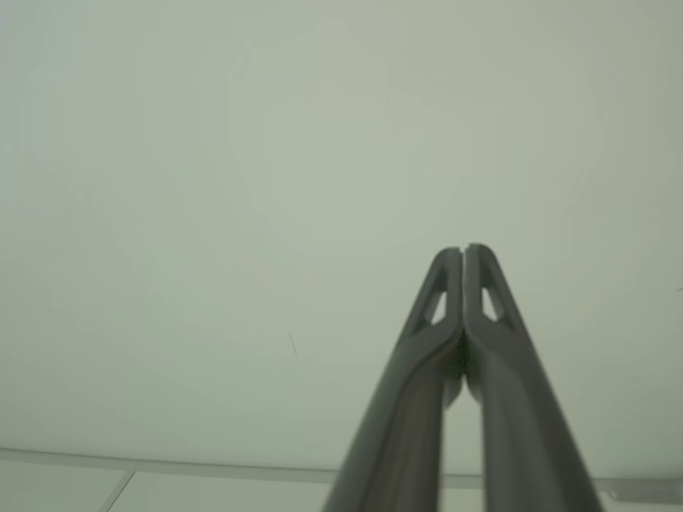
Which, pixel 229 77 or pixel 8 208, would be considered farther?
pixel 8 208

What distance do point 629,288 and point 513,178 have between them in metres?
0.28

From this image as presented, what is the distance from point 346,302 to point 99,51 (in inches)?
19.40

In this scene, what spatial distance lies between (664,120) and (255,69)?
56.0 cm

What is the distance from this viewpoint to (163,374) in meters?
1.02

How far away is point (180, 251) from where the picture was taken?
34.26 inches

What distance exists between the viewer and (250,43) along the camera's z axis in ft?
2.25

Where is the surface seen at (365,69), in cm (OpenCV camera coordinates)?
(3.3, -24.8, 67.1)

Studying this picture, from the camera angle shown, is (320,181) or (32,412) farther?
(32,412)

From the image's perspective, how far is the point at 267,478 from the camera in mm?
1061

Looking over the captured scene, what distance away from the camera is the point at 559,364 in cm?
84.3

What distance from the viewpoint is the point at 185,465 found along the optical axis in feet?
3.70

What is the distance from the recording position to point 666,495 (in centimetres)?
88.9

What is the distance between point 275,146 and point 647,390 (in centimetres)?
78.8

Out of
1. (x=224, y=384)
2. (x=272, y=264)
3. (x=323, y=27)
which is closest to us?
(x=323, y=27)

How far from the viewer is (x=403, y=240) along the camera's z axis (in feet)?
2.57

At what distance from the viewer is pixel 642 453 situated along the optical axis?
90.6 cm

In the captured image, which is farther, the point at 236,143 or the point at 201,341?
the point at 201,341

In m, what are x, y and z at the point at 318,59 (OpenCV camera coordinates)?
(-0.027, -0.258, 0.678)

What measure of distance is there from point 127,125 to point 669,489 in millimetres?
1200

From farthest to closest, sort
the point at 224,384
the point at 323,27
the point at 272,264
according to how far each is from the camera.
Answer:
the point at 224,384
the point at 272,264
the point at 323,27

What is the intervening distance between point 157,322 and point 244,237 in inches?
10.33

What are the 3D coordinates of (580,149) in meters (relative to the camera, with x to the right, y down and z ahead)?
(0.336, -0.155, 0.656)
